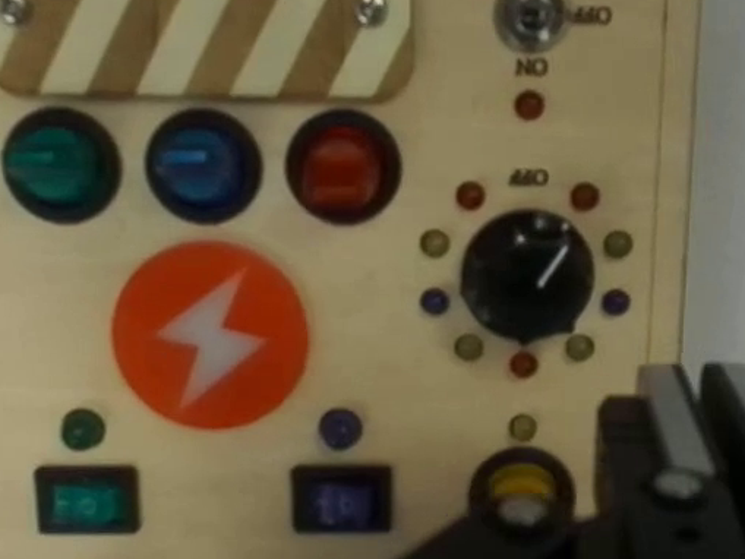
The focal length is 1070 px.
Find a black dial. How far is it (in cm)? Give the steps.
Pixel: (529, 277)
Edges: (502, 337), (552, 212)
Span in the image = √((552 - 502)² + (337 - 212)²) = 135 px
Physical span ≈ 2.7 cm
Distance from the camera = focal length · physical span / span in the image = 1070 · 2.7 / 135 = 21.4 cm
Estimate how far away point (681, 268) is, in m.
0.220
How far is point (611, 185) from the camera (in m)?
0.215
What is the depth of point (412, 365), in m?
0.223
